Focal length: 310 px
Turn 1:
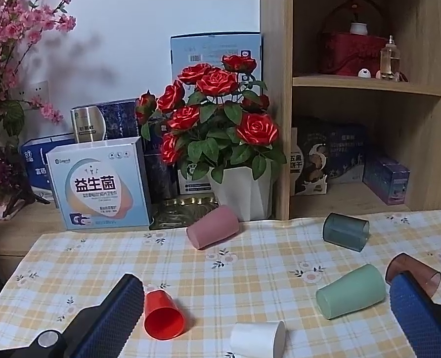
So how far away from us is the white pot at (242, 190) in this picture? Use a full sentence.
Along the camera's viewing axis, the white pot at (242, 190) is 701 millimeters out.

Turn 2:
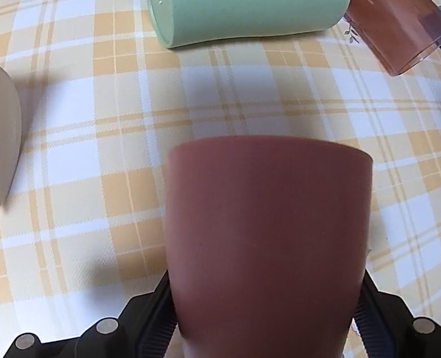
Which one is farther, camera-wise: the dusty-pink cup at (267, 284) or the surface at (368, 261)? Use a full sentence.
Comparing the surface at (368, 261) and the dusty-pink cup at (267, 284), the more distant object is the surface at (368, 261).

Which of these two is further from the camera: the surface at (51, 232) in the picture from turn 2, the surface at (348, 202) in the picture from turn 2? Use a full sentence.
Looking at the surface at (51, 232) in the picture from turn 2 and the surface at (348, 202) in the picture from turn 2, the one further back is the surface at (51, 232) in the picture from turn 2.

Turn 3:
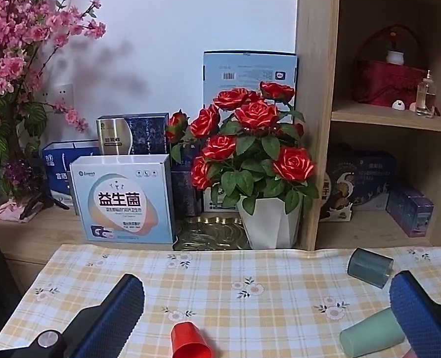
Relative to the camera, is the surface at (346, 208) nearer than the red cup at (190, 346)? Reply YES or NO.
NO

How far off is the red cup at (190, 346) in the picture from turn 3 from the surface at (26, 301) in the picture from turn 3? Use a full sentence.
From the surface at (26, 301) in the picture from turn 3 to the red cup at (190, 346) in the picture from turn 3 it is 404 millimeters.

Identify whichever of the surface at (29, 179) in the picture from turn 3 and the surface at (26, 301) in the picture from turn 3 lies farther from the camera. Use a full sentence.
As for the surface at (29, 179) in the picture from turn 3 and the surface at (26, 301) in the picture from turn 3, the farther away is the surface at (29, 179) in the picture from turn 3.

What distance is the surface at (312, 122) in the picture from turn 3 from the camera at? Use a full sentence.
The camera is separated from the surface at (312, 122) in the picture from turn 3 by 660 millimeters.

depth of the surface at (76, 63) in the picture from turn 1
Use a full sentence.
The surface at (76, 63) in the picture from turn 1 is at a depth of 927 millimeters.

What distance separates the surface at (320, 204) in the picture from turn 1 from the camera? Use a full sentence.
The estimated depth of the surface at (320, 204) in the picture from turn 1 from the camera is 874 millimeters.

